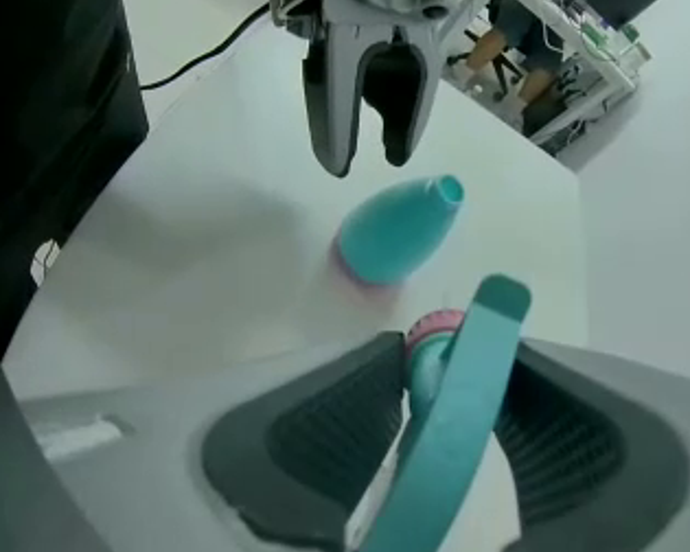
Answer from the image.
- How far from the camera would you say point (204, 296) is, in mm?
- ~278 millimetres
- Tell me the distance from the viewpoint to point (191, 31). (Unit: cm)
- ~109.4 centimetres
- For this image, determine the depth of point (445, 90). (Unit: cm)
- ~42.8 centimetres
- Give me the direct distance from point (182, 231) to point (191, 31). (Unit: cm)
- ~129.3 centimetres
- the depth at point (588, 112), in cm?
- ~120.9 centimetres
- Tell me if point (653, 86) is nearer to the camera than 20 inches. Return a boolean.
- false
